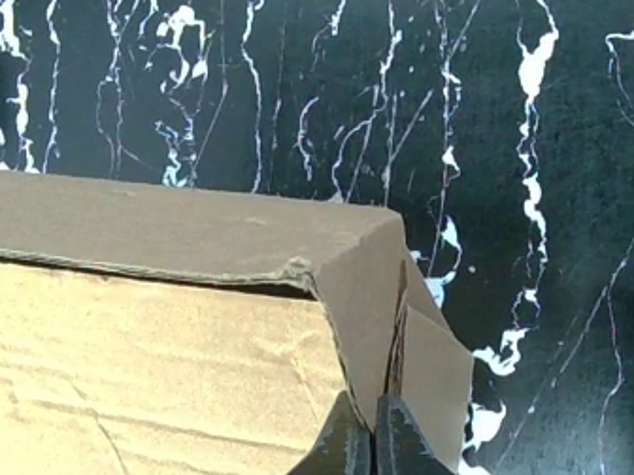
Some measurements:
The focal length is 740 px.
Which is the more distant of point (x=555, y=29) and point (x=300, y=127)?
Point (x=300, y=127).
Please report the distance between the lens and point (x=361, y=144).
35.2 cm.
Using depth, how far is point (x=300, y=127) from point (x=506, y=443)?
17.9 cm.
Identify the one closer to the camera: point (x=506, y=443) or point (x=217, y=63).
Point (x=506, y=443).
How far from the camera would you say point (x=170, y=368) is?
16.2 cm.
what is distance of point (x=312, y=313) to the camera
15.0 cm.
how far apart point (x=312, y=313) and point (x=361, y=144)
21.2 cm.
